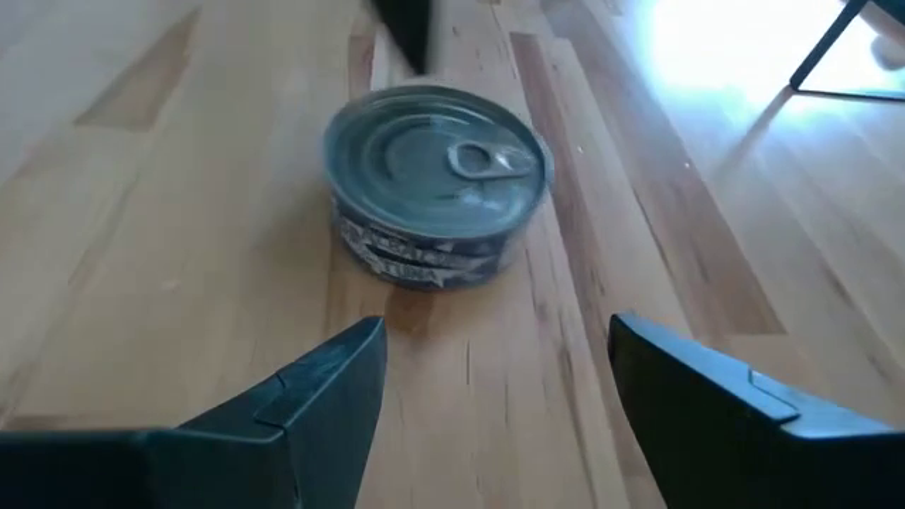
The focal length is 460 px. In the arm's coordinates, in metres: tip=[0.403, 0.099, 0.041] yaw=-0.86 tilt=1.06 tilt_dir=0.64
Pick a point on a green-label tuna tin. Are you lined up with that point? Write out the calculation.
Green-label tuna tin: at (441, 164)
Going straight down, the gripper lands at: (476, 414)
Gap right in the picture ~ -0.017 m
Gap up in the picture ~ 0.080 m
Picture right, in the arm's axes = (cos(yaw), sin(yaw)) = (cos(-0.86), sin(-0.86)) = (0.652, -0.758)
Picture up, in the arm's axes = (-sin(yaw), cos(yaw)) = (0.758, 0.652)
Move = gap right * picture right + gap up * picture up = -0.017 * (0.652, -0.758) + 0.080 * (0.758, 0.652) = (0.050, 0.065) m
Goal = tip + move = (0.403, 0.099) + (0.050, 0.065) = (0.453, 0.164) m
Distance to move = sqrt(0.050**2 + 0.065**2) = 0.082 m
Lined up (within 0.02 m)? 0.082 >= 0.02, so no
